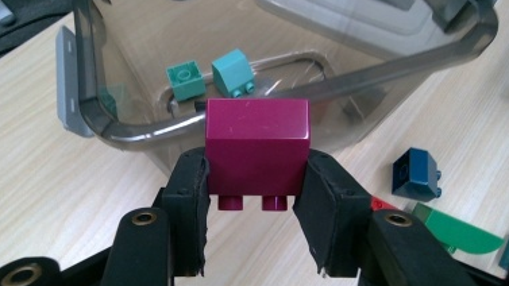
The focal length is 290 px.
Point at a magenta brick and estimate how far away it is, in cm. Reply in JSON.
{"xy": [257, 146], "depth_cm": 9.4}
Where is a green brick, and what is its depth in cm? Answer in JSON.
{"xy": [184, 80], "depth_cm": 29.0}
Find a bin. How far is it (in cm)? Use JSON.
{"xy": [111, 97], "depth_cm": 17.6}
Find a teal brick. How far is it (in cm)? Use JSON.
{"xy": [236, 72], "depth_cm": 28.6}
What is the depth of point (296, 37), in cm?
34.2
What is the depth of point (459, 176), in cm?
25.9
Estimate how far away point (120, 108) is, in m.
0.19
